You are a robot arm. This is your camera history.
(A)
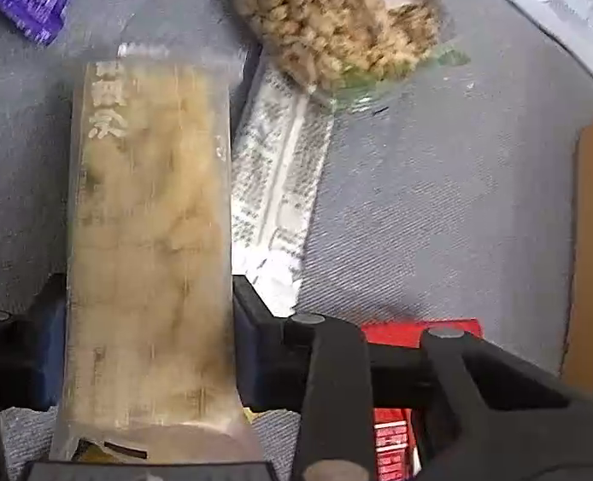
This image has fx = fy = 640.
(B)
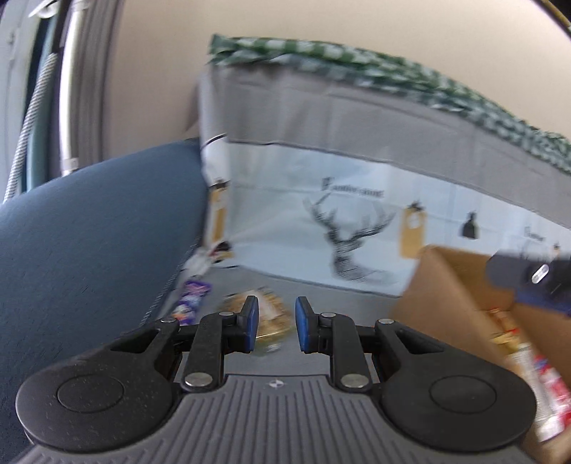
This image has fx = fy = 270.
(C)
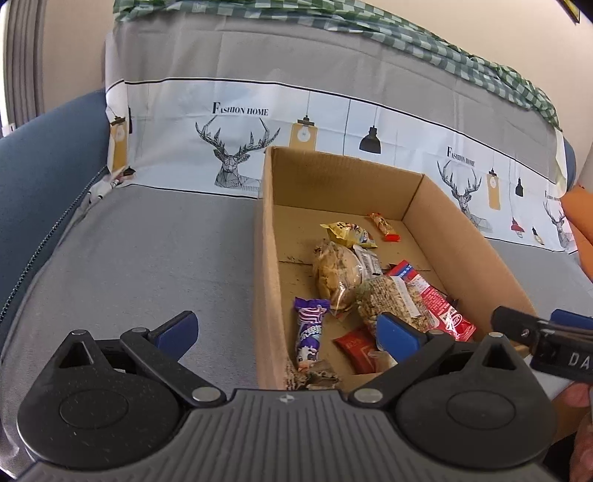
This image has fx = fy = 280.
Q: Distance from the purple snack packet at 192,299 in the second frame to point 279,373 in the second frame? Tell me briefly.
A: They're about 14.7 cm apart.
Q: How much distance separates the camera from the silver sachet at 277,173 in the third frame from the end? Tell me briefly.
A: It's 21.8 cm away.
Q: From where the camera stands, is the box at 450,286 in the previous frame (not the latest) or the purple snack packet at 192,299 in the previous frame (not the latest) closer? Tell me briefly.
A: It's the box.
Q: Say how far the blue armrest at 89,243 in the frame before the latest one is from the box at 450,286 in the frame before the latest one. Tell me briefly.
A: About 34.6 cm.
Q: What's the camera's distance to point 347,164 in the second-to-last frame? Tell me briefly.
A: 53.0 cm, roughly.
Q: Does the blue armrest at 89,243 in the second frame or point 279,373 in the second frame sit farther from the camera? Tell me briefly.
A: That's point 279,373 in the second frame.
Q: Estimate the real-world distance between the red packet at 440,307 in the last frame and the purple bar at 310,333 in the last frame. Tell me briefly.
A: The distance is about 17.6 cm.
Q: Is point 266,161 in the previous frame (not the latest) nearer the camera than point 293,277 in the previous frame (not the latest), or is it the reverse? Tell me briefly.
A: I'd say point 293,277 in the previous frame (not the latest).
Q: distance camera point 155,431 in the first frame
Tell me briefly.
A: 12.2 cm.
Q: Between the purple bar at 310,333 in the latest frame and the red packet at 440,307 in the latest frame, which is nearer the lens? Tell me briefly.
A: The nearer one is the purple bar.
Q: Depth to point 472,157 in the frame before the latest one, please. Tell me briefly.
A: About 50.8 cm from the camera.
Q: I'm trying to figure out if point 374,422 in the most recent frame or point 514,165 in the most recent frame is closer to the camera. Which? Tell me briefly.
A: Closer: point 374,422 in the most recent frame
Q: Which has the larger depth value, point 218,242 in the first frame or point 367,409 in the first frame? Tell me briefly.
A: Point 218,242 in the first frame is further.
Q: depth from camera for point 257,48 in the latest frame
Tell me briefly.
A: That's 50.4 cm.
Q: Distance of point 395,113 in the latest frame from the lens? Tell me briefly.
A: It's 60.3 cm away.
